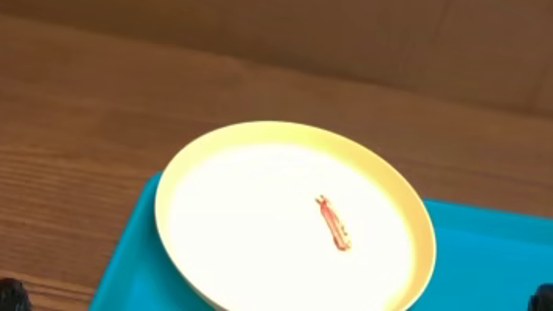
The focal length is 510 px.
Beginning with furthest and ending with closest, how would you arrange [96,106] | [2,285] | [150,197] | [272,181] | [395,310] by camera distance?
[96,106] → [272,181] → [150,197] → [395,310] → [2,285]

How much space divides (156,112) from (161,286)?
20.8 centimetres

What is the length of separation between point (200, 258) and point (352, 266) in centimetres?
10.0

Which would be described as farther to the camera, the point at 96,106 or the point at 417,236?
the point at 96,106

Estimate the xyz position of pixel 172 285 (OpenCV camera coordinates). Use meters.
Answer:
(-0.062, 0.077, 0.309)

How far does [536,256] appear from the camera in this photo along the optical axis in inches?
15.17

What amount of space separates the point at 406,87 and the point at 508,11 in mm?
140

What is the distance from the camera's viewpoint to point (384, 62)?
60.0 cm

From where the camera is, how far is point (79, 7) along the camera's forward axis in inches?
24.55

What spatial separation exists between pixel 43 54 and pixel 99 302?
35.2 cm

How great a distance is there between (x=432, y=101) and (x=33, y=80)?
16.93 inches

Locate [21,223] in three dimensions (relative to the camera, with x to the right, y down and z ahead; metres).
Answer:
(-0.164, 0.044, 0.330)

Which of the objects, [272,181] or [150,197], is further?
[272,181]

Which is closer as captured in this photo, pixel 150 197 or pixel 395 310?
pixel 395 310

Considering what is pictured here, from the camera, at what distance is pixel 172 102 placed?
492mm

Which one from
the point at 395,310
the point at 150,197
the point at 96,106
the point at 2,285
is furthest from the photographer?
the point at 96,106

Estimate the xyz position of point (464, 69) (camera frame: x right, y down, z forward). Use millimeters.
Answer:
(222, -101, 595)

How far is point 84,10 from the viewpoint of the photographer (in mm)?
625

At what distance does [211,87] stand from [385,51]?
0.21 m

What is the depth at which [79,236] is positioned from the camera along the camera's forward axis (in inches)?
12.98

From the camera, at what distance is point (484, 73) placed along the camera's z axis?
596mm

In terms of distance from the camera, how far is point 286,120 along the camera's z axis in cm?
50.0

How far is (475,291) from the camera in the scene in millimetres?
346
